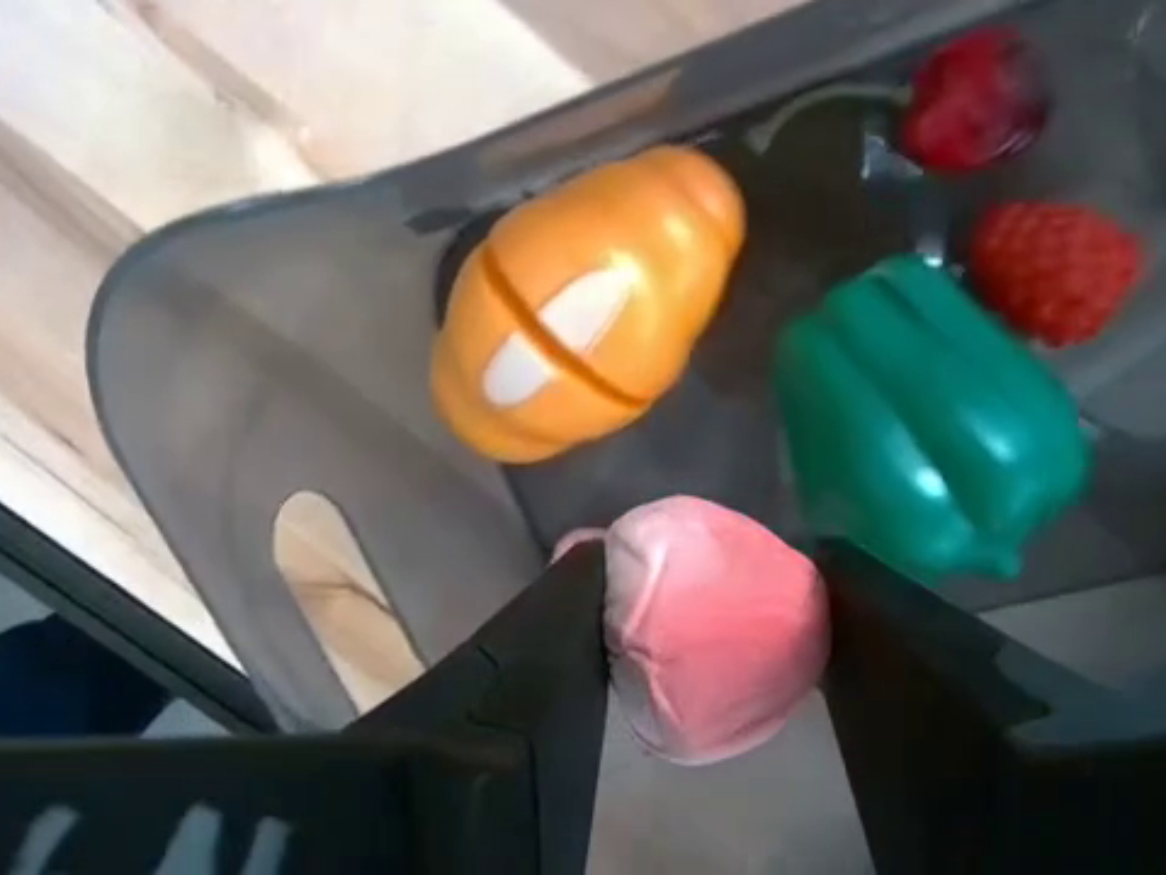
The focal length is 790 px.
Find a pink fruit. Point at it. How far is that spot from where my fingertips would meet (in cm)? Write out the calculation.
Where the fingertips would meet: at (723, 572), depth ≈ 10.9 cm
Pink fruit: at (710, 625), depth ≈ 9.2 cm
Ahead = object depth - fingertip depth = 9.2 - 10.9 = -1.7 cm
Right of the fingertips ≈ -0.3 cm
Down from the fingertips ≈ 0.3 cm
Total distance = √(ahead² + right² + down²) = √((-1.7)² + (-0.3)² + 0.3²) = 1.8 cm
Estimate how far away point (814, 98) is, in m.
0.145
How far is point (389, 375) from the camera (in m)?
0.174
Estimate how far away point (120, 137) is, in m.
0.168
